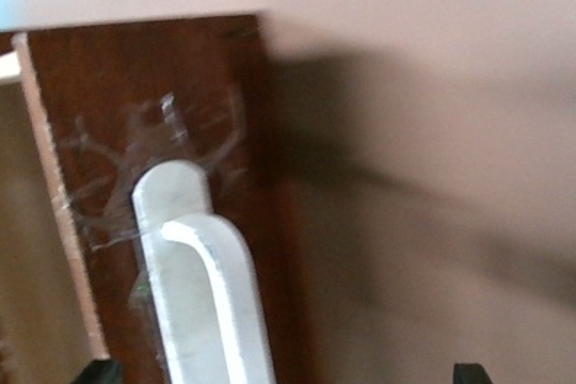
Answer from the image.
does the gripper's pointing line pass within 50 mm of the white bar handle at (211, 358)
Yes or no?

No

How far does the camera sit from the white bar handle at (211, 358), in millimetres?

Roughly 289 mm

